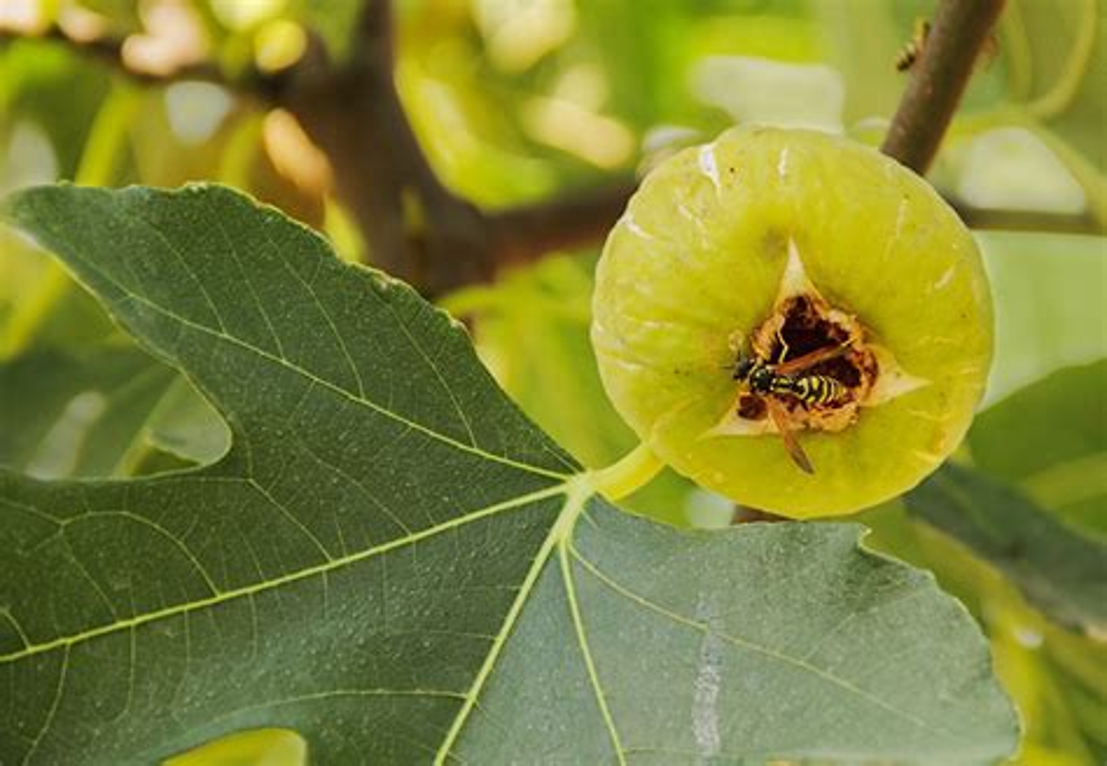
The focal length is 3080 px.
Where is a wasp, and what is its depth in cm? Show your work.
Position in the image: (792, 388)
Opposite edges: (785, 346), (811, 472)
Apparent size = sqrt((811 - 785)^2 + (472 - 346)^2) = 129 px
True size: about 1.5 cm
Depth = focal length * true size / apparent size = 3080 * 1.5 / 129 = 35.8 cm
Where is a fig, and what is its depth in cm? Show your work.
Position in the image: (792, 323)
Opposite edges: (620, 220), (965, 426)
Apparent size = sqrt((965 - 620)^2 + (426 - 220)^2) = 402 px
True size: about 4.7 cm
Depth = focal length * true size / apparent size = 3080 * 4.7 / 402 = 36.0 cm
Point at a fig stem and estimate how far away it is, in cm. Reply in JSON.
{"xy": [627, 472], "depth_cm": 38.6}
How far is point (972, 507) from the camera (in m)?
0.492
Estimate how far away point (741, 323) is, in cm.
36.2
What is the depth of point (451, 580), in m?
0.381
